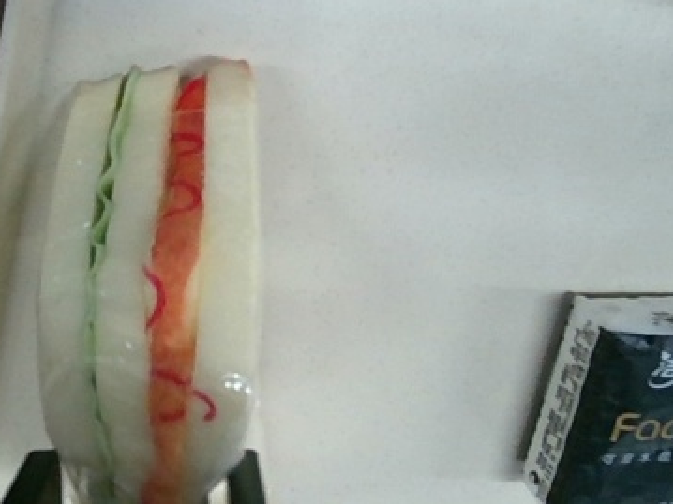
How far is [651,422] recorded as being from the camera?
0.239 meters

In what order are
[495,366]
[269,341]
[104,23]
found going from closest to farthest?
[104,23] → [269,341] → [495,366]

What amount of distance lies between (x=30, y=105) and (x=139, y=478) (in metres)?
0.103

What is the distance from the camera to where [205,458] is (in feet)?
0.444

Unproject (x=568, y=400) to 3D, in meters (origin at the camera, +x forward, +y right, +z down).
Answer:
(0.242, 0.072, 0.046)

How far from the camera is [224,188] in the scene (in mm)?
142

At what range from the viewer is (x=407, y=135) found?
213 millimetres

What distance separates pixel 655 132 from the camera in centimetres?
23.4

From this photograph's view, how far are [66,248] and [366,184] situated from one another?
0.101 meters

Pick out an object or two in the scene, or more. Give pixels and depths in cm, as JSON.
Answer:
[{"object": "sandwich", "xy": [150, 319], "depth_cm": 13.0}, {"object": "tray", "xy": [420, 36], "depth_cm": 20.3}, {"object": "black packet", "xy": [645, 401], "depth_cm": 23.5}]

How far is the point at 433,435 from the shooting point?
259mm

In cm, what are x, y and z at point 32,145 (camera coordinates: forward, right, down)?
(18.6, -8.2, -2.9)

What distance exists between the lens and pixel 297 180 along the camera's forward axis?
20.9 centimetres

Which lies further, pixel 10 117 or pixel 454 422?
pixel 454 422

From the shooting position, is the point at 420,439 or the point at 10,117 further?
the point at 420,439

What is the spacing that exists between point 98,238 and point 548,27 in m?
0.143

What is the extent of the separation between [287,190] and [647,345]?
11.5 cm

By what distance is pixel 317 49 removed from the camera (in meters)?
0.197
